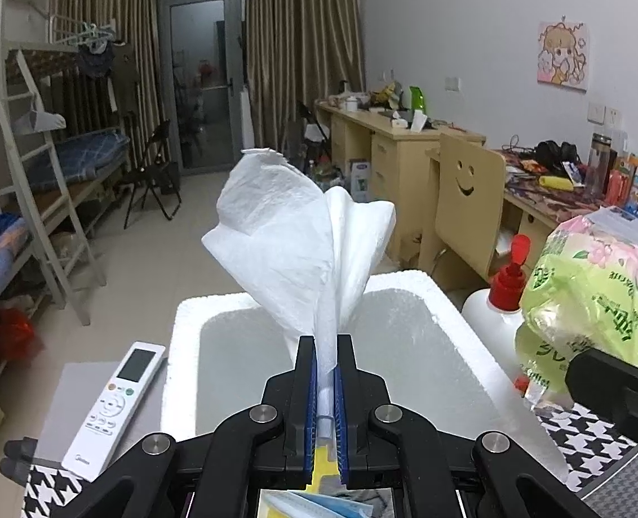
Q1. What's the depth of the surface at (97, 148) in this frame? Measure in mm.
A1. 2532

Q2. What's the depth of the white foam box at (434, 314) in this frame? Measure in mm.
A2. 205

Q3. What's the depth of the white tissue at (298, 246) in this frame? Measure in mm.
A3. 133

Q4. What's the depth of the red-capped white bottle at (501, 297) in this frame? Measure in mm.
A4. 223

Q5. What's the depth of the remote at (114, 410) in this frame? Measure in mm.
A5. 284

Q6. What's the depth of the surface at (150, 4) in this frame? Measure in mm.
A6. 2435

